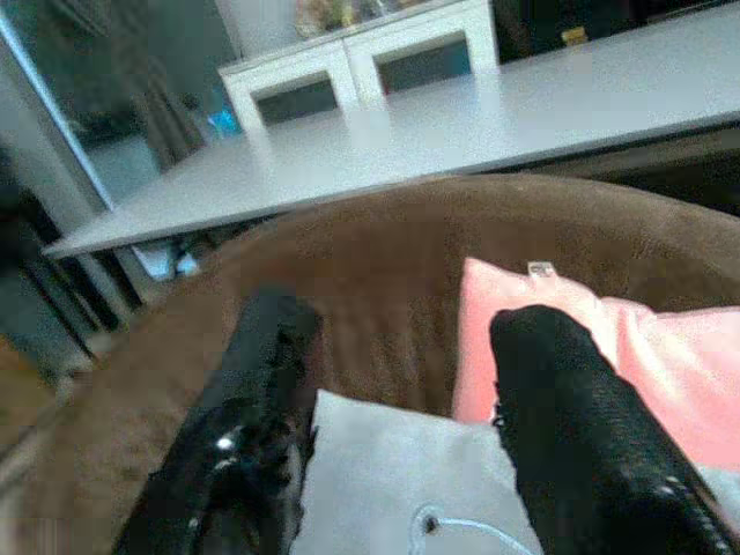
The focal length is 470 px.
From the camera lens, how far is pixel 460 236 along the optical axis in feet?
1.649

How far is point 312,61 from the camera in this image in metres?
1.192

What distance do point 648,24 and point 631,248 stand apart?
96.1 cm

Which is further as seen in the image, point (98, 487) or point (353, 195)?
point (353, 195)

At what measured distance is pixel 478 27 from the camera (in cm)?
111.3

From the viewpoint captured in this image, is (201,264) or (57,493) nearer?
(57,493)

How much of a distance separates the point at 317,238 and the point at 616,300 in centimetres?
32.7

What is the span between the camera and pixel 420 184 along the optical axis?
0.578 metres

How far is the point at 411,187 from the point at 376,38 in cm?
73.9

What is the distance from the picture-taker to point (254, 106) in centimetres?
126.6

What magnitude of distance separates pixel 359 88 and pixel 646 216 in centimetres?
92.3

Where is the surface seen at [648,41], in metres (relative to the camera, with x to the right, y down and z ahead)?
(0.551, -0.466, 0.940)

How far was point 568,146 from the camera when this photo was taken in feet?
1.977

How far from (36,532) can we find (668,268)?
0.644m

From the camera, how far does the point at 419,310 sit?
0.510 meters

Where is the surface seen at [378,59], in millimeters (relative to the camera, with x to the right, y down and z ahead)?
(15, -534, 1170)

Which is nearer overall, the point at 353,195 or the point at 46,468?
the point at 46,468

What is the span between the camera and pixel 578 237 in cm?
44.8

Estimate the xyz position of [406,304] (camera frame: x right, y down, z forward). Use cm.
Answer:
(3.7, 3.4, 51.5)

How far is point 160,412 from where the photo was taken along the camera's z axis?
53.0cm

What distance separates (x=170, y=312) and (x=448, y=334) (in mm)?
333
